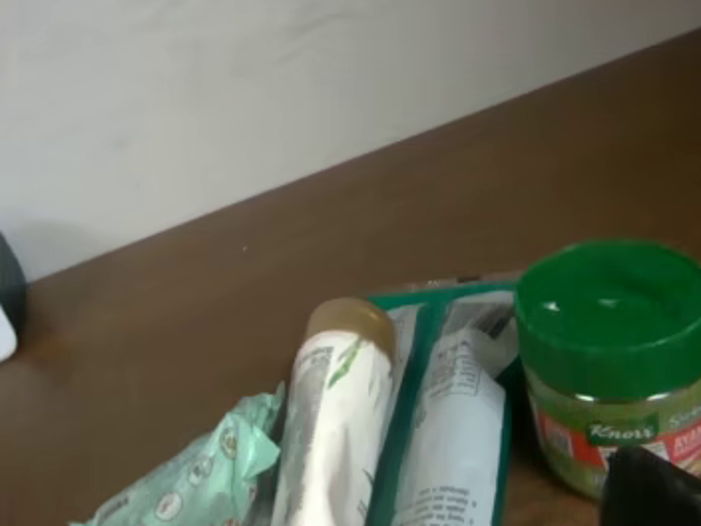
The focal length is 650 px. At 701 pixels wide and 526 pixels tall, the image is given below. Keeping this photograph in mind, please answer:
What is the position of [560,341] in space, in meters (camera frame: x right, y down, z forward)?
(0.072, 0.027, 0.238)

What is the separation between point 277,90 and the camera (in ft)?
1.895

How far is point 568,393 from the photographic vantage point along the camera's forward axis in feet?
0.800

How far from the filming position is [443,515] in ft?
0.800

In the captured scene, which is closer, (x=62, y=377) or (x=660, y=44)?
(x=62, y=377)

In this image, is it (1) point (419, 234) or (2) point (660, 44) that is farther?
(2) point (660, 44)

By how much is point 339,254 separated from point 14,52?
0.322m

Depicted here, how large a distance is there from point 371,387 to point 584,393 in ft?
0.299

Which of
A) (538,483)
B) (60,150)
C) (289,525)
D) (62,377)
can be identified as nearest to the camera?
(289,525)

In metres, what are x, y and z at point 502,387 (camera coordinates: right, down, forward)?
(0.066, 0.055, 0.298)

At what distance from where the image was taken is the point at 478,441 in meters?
0.264

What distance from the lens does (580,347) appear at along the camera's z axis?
0.234 m

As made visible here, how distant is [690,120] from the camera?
1.693ft

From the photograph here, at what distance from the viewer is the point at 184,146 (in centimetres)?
58.2

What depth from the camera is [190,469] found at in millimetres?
272

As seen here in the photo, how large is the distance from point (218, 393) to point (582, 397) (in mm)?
228

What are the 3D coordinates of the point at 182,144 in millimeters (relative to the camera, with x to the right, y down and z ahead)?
(-156, -110, 581)

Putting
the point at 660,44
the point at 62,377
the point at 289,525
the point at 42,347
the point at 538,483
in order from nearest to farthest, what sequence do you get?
the point at 289,525
the point at 538,483
the point at 62,377
the point at 42,347
the point at 660,44

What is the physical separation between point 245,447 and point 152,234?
1.286 ft

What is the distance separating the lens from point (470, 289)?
365mm

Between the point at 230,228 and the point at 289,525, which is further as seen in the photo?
the point at 230,228

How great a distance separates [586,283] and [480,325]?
6.4cm

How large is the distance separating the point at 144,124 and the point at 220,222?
4.45 inches
